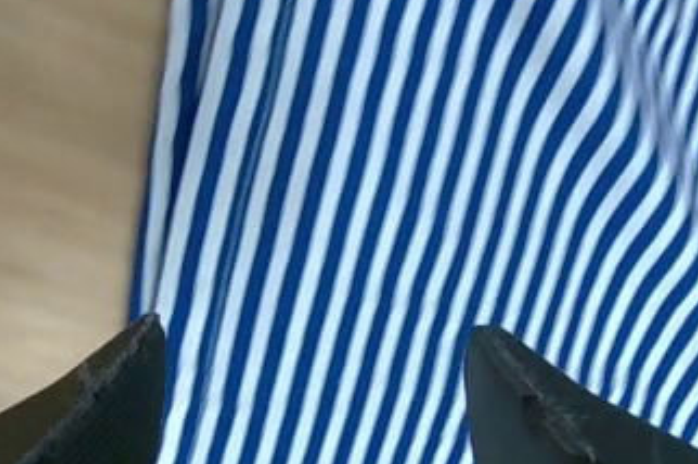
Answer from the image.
Measured from the fingertips, the cloth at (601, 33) is 14.5 centimeters away.
